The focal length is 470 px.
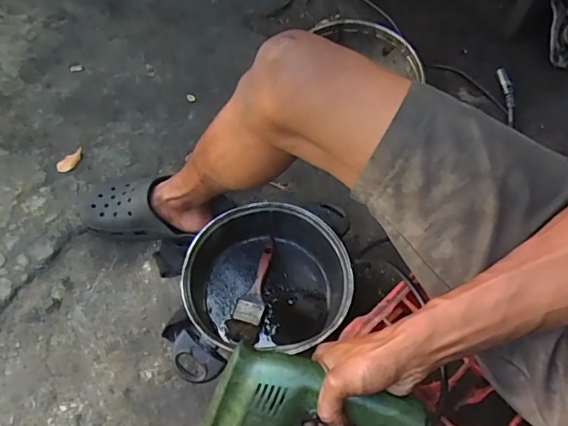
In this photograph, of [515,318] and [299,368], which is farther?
[299,368]

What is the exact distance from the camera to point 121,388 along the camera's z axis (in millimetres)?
727

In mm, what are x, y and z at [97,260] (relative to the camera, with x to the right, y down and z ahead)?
(-339, 85, 836)

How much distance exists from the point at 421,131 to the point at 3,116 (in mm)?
949

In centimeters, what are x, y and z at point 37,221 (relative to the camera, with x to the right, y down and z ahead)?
(-45.8, 1.6, 84.9)

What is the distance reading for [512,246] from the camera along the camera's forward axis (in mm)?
403

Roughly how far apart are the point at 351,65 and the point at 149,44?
29.33 inches

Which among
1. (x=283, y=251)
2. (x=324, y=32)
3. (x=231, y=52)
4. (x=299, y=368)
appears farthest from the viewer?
(x=231, y=52)

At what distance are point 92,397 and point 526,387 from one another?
1.987ft

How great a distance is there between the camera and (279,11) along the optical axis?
104.7 cm

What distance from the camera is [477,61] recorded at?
3.160 feet

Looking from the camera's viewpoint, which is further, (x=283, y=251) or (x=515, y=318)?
(x=283, y=251)

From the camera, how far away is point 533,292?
0.377 metres

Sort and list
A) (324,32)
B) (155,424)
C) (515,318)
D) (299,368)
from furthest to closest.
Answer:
1. (324,32)
2. (155,424)
3. (299,368)
4. (515,318)

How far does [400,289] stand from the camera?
0.536m

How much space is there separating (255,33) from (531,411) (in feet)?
2.876

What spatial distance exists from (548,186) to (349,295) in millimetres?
330

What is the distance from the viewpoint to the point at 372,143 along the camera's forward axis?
0.399 metres

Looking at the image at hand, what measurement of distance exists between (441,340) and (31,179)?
812mm

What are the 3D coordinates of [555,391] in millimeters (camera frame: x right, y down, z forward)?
(230, 151, 414)

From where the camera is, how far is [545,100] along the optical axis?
0.950 m

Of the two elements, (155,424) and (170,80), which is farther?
(170,80)

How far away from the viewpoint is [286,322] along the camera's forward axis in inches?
30.14
